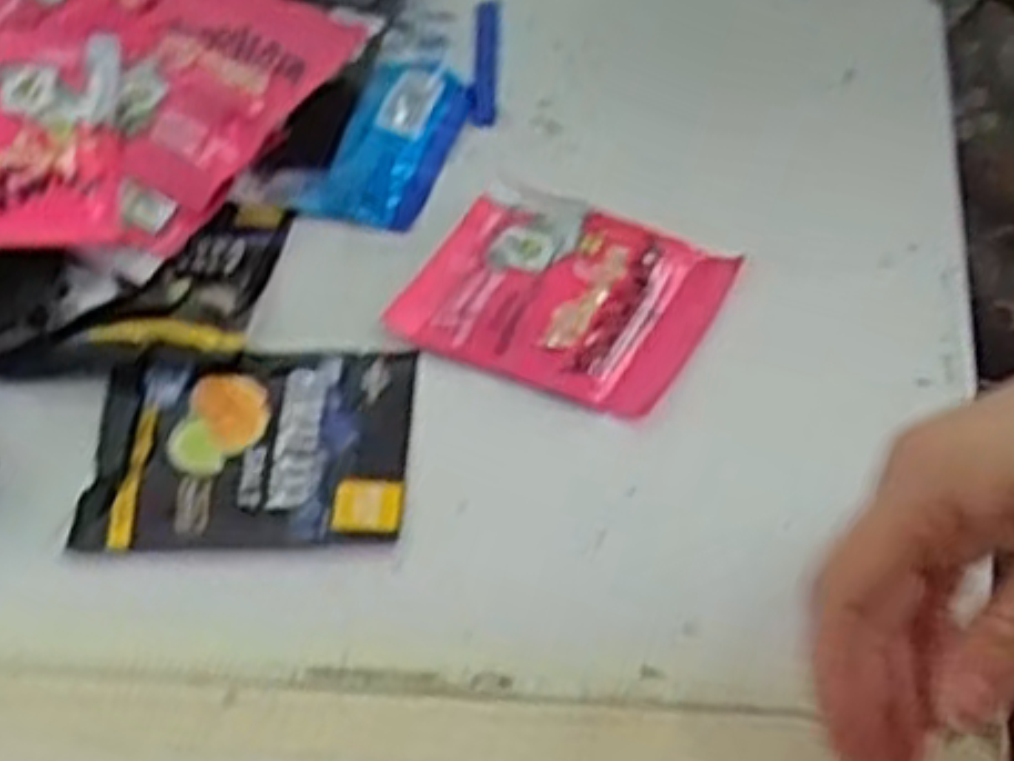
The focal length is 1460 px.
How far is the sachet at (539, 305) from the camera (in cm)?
53.6
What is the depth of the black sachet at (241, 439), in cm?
49.5
